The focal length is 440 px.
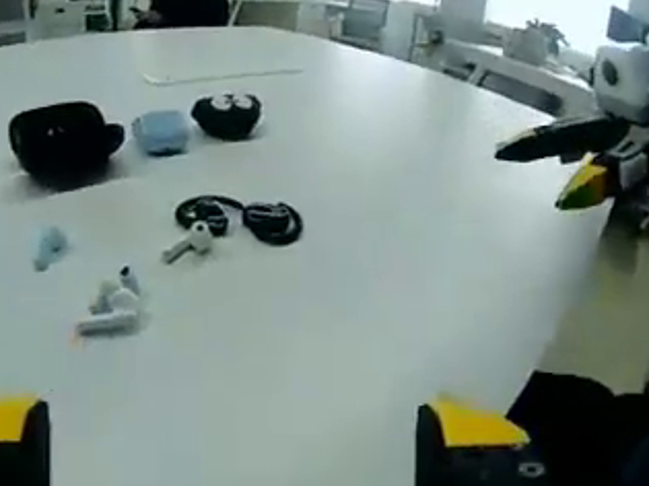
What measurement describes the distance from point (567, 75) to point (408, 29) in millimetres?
2823

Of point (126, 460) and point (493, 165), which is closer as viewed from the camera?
point (126, 460)

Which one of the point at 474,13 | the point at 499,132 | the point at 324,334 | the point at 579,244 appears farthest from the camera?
the point at 474,13

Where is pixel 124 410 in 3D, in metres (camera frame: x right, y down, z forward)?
(-0.080, 0.073, 0.160)

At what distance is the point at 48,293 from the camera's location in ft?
0.660

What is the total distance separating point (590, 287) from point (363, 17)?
4441 mm

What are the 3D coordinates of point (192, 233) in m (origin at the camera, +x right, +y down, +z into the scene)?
(-0.080, -0.005, 0.255)

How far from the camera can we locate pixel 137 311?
0.677 ft

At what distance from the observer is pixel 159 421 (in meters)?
0.161

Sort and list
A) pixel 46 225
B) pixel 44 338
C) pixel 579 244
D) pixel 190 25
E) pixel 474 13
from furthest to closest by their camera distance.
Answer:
pixel 474 13
pixel 190 25
pixel 579 244
pixel 46 225
pixel 44 338

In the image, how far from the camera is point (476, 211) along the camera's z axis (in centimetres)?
37.7

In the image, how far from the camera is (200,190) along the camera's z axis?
1.067 feet

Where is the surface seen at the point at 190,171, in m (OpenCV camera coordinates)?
(-0.111, -0.059, 0.348)

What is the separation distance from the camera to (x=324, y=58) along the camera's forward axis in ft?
2.970

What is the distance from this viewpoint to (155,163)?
1.154 ft

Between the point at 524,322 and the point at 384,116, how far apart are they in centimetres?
39.2

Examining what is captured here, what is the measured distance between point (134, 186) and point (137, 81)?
343 millimetres

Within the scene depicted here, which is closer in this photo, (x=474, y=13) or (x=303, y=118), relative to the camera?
(x=303, y=118)

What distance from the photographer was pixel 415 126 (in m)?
0.563

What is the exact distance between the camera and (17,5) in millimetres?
1794

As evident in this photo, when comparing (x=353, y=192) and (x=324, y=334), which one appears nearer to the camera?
(x=324, y=334)

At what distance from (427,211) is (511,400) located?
0.192 metres

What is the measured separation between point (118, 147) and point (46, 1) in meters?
3.026
